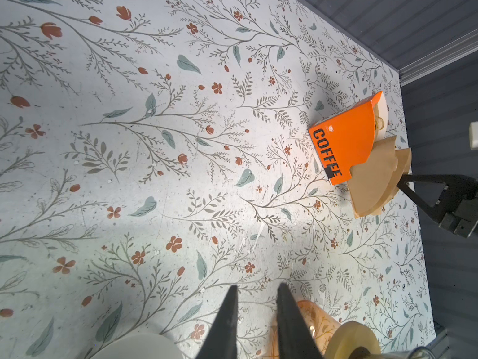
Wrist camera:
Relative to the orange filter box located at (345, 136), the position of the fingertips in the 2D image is lower.
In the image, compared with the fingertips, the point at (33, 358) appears lower.
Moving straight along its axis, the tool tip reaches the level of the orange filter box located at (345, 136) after 27 centimeters.
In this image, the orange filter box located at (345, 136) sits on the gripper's right.
